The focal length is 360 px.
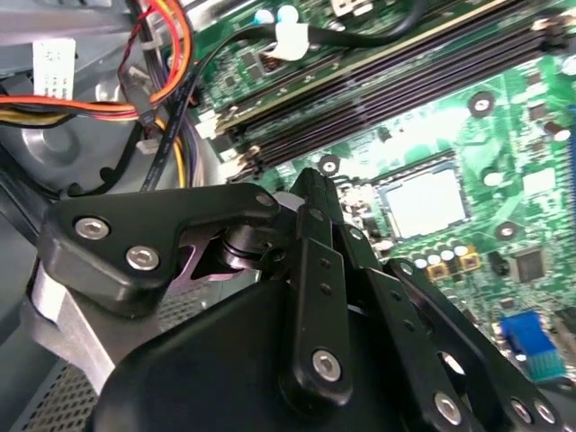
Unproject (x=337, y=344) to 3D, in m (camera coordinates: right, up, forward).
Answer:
(0.010, -0.025, 0.069)

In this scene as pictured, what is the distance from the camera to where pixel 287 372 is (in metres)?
0.062

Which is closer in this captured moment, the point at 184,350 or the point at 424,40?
the point at 184,350

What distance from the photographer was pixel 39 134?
0.626ft

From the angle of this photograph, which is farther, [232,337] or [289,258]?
[289,258]

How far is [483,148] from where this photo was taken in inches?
6.89

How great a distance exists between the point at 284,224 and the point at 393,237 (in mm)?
102

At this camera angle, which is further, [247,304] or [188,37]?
[188,37]

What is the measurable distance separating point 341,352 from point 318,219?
5.6cm

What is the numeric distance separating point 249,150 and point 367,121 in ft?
0.188

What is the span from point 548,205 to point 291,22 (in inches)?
6.42

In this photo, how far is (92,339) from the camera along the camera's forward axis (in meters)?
0.065

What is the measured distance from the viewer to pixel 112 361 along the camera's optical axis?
6.2cm

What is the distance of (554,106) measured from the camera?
0.535 feet

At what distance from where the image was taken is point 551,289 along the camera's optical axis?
21.6 cm

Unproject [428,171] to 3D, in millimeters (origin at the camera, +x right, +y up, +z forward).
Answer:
(71, 21, 178)

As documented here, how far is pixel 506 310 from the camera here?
22.6cm
